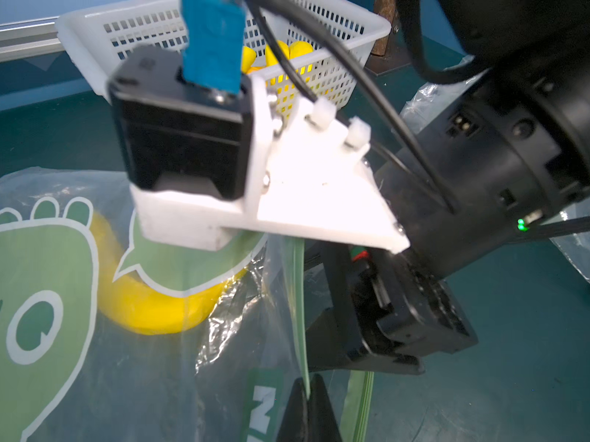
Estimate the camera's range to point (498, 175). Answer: Around 80 mm.
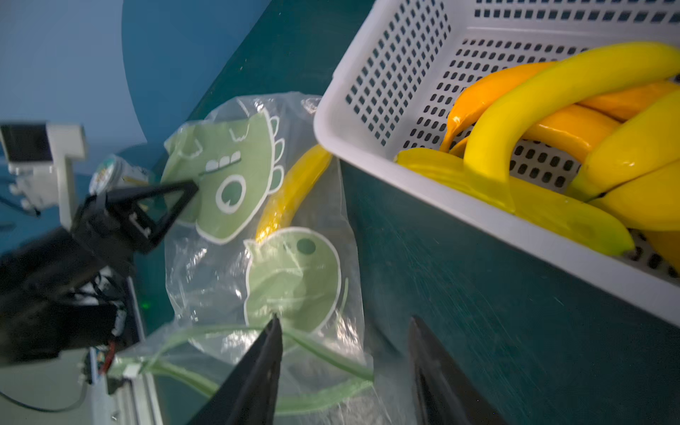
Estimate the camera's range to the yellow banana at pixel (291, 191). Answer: Around 252 mm.
